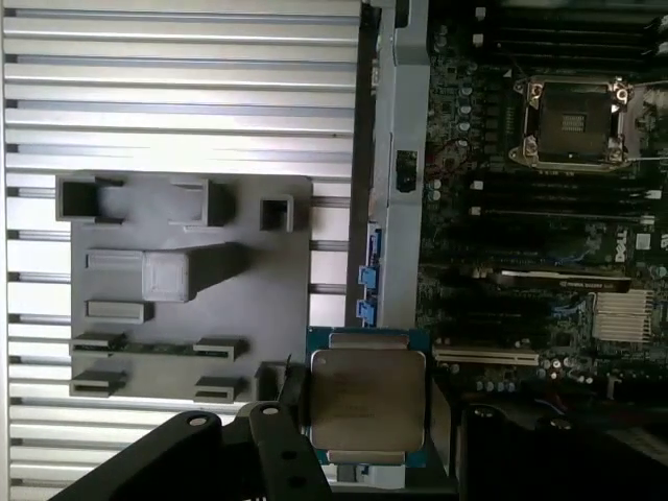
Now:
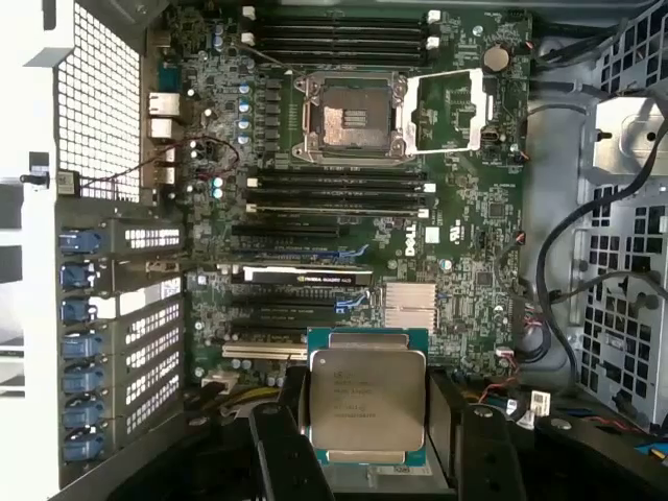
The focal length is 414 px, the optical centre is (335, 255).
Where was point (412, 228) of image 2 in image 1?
[623, 234]
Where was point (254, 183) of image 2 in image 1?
[480, 186]
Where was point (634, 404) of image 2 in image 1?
out of view
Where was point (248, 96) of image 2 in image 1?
[467, 98]
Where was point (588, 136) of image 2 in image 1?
out of view
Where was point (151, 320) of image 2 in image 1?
hidden
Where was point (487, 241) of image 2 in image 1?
out of view
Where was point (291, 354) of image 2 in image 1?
[502, 358]
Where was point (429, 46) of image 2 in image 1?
[660, 52]
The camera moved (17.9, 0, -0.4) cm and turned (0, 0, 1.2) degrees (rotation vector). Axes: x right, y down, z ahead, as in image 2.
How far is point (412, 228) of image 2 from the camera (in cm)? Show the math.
Match in image 1: (623, 234)
Lens distortion: small
With the camera's turn undone = (623, 234) rotated by (0, 0, -1.2) degrees = (622, 228)
Parallax in x = 622 − 412 = 210 px
Pixels from centre = 622 − 335 = 287 px
Depth = (focal length × move right − pixels from centre × move ahead) ÷ parallax = (414 × 17.9 − 287 × (-0.4)) ÷ 210 = (7410.6 − (-114.8)) ÷ 210 = 7525.4 ÷ 210 = 35.8 cm
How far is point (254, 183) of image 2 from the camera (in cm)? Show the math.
Match in image 1: (480, 186)
Lens distortion: small
With the camera's turn undone = (480, 186) rotated by (0, 0, -1.2) degrees = (479, 183)
Parallax in x = 479 − 254 = 225 px
Pixels from centre = 479 − 335 = 144 px
Depth = (focal length × move right − pixels from centre × move ahead) ÷ parallax = (414 × 17.9 − 144 × (-0.4)) ÷ 225 = (7410.6 − (-57.6)) ÷ 225 = 7468.2 ÷ 225 = 33.2 cm
